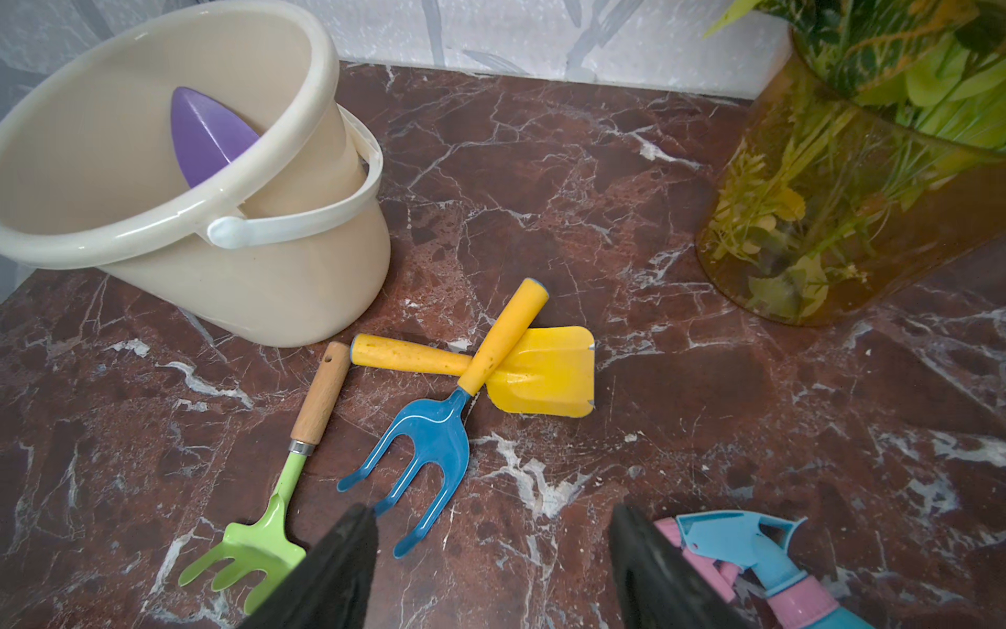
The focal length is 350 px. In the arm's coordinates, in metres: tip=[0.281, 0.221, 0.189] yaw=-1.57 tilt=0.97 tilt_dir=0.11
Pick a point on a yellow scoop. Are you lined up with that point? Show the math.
Yellow scoop: pixel (544, 372)
Going straight down, the gripper lands at: (531, 523)
Error right in the picture ≈ 0.016 m
Error up in the picture ≈ 0.099 m
Picture right, in the arm's axes = (cos(yaw), sin(yaw)) = (cos(-1.57), sin(-1.57)) = (0.001, -1.000)
Picture up, in the arm's axes = (-sin(yaw), cos(yaw)) = (1.000, 0.001)
Move = error right * picture right + error up * picture up = 0.016 * (0.001, -1.000) + 0.099 * (1.000, 0.001) = (0.099, -0.016) m
Goal = tip + move = (0.281, 0.221) + (0.099, -0.016) = (0.380, 0.205) m
Length of the move = sqrt(0.099^2 + (-0.016)^2) = 0.100 m
Lined up (within 0.02 m)? 0.100 >= 0.02, so no
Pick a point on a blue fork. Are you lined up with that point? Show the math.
Blue fork: pixel (424, 441)
Going straight down, the gripper lands at: (531, 523)
Error right in the picture ≈ -0.080 m
Error up in the picture ≈ 0.052 m
Picture right, in the arm's axes = (cos(yaw), sin(yaw)) = (cos(-1.57), sin(-1.57)) = (0.001, -1.000)
Picture up, in the arm's axes = (-sin(yaw), cos(yaw)) = (1.000, 0.001)
Move = error right * picture right + error up * picture up = -0.080 * (0.001, -1.000) + 0.052 * (1.000, 0.001) = (0.052, 0.080) m
Goal = tip + move = (0.281, 0.221) + (0.052, 0.080) = (0.333, 0.301) m
Length of the move = sqrt(0.052^2 + 0.080^2) = 0.095 m
Lined up (within 0.02 m)? 0.095 >= 0.02, so no
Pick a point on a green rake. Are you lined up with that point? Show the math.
Green rake: pixel (255, 544)
Going straight down, the gripper lands at: (531, 523)
Error right in the picture ≈ -0.208 m
Error up in the picture ≈ -0.016 m
Picture right, in the arm's axes = (cos(yaw), sin(yaw)) = (cos(-1.57), sin(-1.57)) = (0.001, -1.000)
Picture up, in the arm's axes = (-sin(yaw), cos(yaw)) = (1.000, 0.001)
Move = error right * picture right + error up * picture up = -0.208 * (0.001, -1.000) + (-0.016) * (1.000, 0.001) = (-0.016, 0.208) m
Goal = tip + move = (0.281, 0.221) + (-0.016, 0.208) = (0.265, 0.429) m
Length of the move = sqrt((-0.016)^2 + 0.208^2) = 0.209 m
Lined up (within 0.02 m)? 0.209 >= 0.02, so no
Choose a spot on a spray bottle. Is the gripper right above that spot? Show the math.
Spray bottle: pixel (751, 550)
Going straight down, the gripper lands at: (531, 523)
Error right in the picture ≈ 0.135 m
Error up in the picture ≈ -0.012 m
Picture right, in the arm's axes = (cos(yaw), sin(yaw)) = (cos(-1.57), sin(-1.57)) = (0.001, -1.000)
Picture up, in the arm's axes = (-sin(yaw), cos(yaw)) = (1.000, 0.001)
Move = error right * picture right + error up * picture up = 0.135 * (0.001, -1.000) + (-0.012) * (1.000, 0.001) = (-0.012, -0.135) m
Goal = tip + move = (0.281, 0.221) + (-0.012, -0.135) = (0.269, 0.086) m
Length of the move = sqrt((-0.012)^2 + (-0.135)^2) = 0.136 m
Lined up (within 0.02 m)? 0.136 >= 0.02, so no
